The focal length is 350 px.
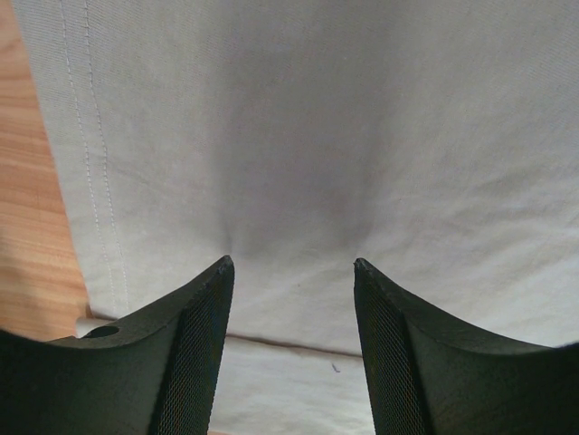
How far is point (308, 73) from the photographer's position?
4.38 inches

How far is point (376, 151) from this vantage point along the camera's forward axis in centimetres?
12.6

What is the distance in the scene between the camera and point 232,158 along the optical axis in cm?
13.1

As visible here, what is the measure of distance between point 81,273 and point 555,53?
0.211m

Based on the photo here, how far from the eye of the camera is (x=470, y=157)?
12.5 centimetres

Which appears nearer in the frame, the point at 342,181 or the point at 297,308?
the point at 342,181

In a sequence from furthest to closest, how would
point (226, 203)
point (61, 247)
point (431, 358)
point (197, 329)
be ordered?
1. point (61, 247)
2. point (226, 203)
3. point (197, 329)
4. point (431, 358)

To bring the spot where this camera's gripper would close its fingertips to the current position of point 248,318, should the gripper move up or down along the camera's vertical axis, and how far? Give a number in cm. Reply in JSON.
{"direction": "down", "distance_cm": 3.2}

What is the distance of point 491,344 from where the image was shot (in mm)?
66

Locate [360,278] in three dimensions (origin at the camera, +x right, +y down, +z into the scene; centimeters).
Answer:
(2.5, 2.3, 13.6)

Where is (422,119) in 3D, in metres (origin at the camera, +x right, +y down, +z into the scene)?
(0.042, -0.034, 0.118)

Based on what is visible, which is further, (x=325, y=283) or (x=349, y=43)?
(x=325, y=283)

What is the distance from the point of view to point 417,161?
127 mm

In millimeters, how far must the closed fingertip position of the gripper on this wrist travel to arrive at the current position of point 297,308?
39

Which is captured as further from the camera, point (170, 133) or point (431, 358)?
point (170, 133)

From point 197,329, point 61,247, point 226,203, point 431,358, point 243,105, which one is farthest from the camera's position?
point 61,247

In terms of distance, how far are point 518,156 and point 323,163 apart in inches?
2.72

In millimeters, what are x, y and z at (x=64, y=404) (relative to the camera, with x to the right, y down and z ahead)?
(-31, 25, 46)

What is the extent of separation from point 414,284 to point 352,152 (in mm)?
75

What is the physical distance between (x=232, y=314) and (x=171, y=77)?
12.0cm

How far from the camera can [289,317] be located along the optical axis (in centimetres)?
18.5

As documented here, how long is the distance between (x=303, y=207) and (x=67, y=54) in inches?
3.75

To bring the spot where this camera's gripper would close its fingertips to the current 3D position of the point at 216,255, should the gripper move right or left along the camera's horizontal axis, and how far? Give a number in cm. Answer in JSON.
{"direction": "left", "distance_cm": 3.5}

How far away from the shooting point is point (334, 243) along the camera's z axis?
153 mm

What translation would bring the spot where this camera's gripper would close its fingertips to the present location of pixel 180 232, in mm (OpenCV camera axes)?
(-49, -15, 5)

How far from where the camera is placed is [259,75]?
0.113m

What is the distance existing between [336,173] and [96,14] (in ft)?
0.300
